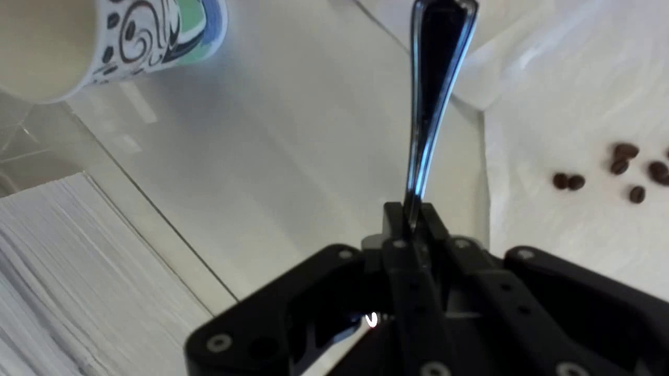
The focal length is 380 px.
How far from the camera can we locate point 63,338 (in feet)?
0.76

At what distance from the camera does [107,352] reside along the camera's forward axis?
0.25 m

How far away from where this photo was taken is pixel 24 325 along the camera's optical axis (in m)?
0.22

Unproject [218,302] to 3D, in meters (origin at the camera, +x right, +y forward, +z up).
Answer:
(-0.101, 0.328, -0.096)

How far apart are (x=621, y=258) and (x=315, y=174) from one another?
19.4cm

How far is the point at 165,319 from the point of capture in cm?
29.5

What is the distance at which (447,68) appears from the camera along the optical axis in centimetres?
12.5

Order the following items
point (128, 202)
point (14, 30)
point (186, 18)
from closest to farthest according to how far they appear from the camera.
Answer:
point (14, 30) → point (186, 18) → point (128, 202)

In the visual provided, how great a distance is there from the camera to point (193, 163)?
288 millimetres

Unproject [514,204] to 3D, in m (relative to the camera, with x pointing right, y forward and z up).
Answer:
(0.108, 0.233, -0.010)

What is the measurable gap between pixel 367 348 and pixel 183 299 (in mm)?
272

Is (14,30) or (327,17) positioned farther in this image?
(327,17)

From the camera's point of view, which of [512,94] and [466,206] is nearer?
[512,94]

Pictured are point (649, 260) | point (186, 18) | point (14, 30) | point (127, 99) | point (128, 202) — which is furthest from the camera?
point (128, 202)

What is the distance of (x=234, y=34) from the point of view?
0.809 ft

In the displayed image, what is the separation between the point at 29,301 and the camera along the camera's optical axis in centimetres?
22.9

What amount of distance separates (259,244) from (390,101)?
148 mm

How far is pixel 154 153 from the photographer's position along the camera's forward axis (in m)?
0.29

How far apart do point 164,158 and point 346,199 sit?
0.14 metres

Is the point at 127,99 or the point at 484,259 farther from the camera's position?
the point at 127,99

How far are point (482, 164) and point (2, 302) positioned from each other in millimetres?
289

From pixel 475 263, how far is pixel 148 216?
0.920 feet

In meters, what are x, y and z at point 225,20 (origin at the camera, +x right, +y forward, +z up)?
(-0.070, 0.241, 0.106)
